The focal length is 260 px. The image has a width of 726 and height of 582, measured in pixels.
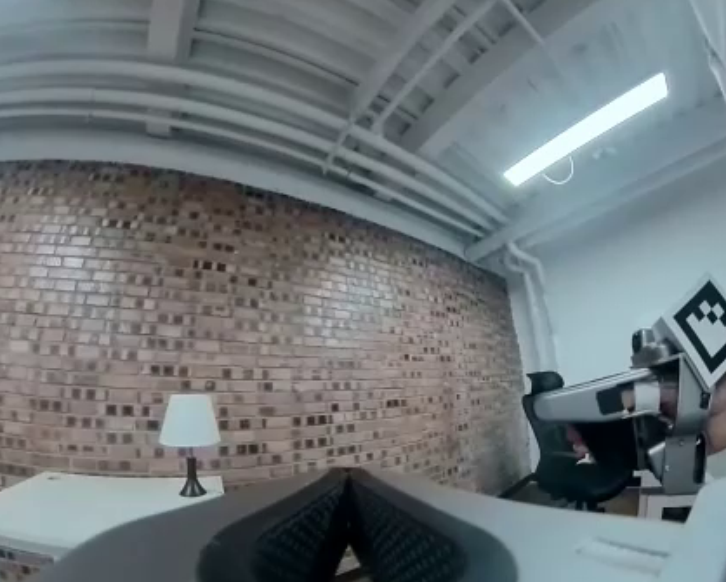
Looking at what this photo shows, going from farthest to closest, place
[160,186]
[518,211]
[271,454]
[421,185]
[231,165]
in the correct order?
[518,211]
[421,185]
[231,165]
[160,186]
[271,454]

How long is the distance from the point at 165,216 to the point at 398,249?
1636mm

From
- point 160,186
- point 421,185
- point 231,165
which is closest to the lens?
point 160,186

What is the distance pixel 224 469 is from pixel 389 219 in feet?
6.879

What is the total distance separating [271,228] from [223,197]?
35.6 cm

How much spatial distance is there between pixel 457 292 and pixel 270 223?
1.737 m

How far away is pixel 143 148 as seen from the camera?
1.273 meters

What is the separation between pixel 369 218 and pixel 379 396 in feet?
4.431

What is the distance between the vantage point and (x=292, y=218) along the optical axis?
168.3cm

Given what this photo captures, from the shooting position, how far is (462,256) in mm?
2700

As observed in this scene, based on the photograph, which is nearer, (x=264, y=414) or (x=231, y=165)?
(x=264, y=414)

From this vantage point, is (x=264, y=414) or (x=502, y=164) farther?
(x=502, y=164)

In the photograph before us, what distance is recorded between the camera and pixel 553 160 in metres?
1.462

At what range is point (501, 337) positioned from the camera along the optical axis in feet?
8.642

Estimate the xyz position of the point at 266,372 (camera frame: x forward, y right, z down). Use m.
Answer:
(1.217, -0.486, 0.403)

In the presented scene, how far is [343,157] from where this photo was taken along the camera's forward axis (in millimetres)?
1655

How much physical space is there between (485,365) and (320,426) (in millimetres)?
1729

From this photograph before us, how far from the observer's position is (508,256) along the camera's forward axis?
2.600 m

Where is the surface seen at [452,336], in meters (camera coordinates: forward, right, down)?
(2.140, 0.758, 0.366)

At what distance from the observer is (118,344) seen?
88.1 centimetres

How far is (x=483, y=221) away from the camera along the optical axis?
7.992 feet

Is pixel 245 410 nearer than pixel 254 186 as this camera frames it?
Yes

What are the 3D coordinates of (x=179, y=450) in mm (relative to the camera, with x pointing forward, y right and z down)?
(851, -806, 674)
